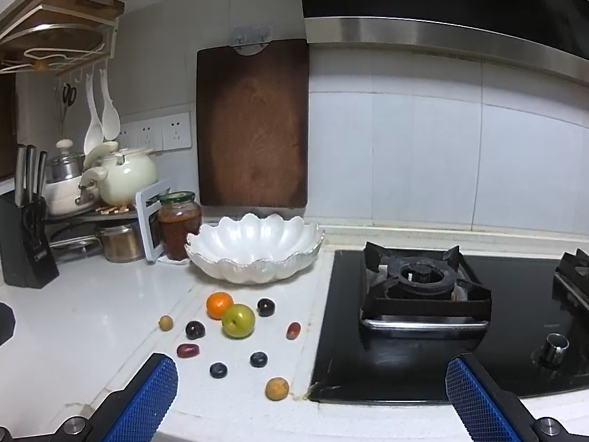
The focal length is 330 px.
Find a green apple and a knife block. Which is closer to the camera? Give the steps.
Green apple: pixel (237, 322), depth ≈ 44.4 cm
Knife block: pixel (38, 262), depth ≈ 57.8 cm
Compare the depths: 44.4 < 57.8
Closer: green apple
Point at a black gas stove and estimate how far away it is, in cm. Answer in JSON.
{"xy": [575, 322], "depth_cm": 43.6}
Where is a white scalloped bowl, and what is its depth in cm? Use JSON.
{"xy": [249, 249], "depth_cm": 74.8}
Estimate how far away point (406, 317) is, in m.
0.464
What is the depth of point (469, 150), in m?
0.681
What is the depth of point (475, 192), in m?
0.717
